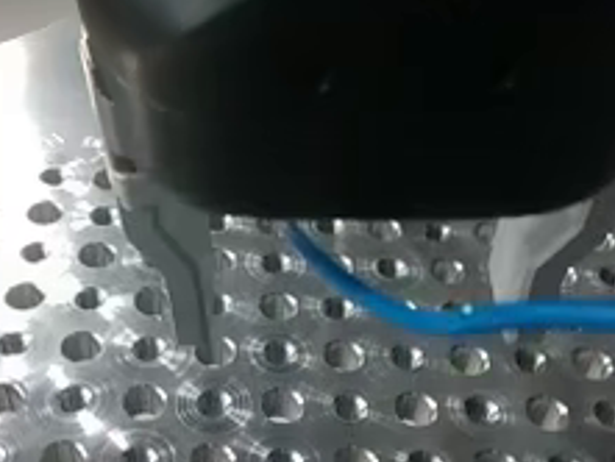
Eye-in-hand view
**Question:** Can you tell how far point (x=87, y=313) is from the camera (inches)? No need to be exact. Spell it out.
**Answer:** Seven inches.

**Question:** depth check: point (x=471, y=271) vs point (x=18, y=357), which is farther
**Answer:** Point (x=471, y=271).

**Question:** Quick sanity check: point (x=538, y=388) more than 5 inches out from the camera?
**Answer:** Yes.

**Question:** Is point (x=307, y=274) less than 6 inches from the camera?
**Answer:** No.

